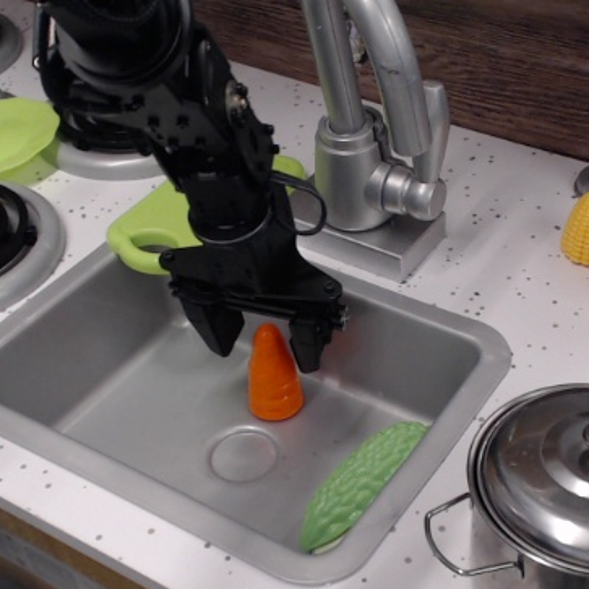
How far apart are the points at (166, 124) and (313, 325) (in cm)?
14.5
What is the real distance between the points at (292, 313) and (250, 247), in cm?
5.2
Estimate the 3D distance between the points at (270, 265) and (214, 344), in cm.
7.7
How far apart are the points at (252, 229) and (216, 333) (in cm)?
10.0
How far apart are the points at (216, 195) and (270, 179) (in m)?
0.030
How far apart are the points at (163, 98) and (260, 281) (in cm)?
14.2
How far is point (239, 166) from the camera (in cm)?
44.8
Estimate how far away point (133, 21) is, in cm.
32.2
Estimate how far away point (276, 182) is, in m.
0.493
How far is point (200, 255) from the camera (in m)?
0.528
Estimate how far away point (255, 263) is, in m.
0.492
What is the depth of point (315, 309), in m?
0.515
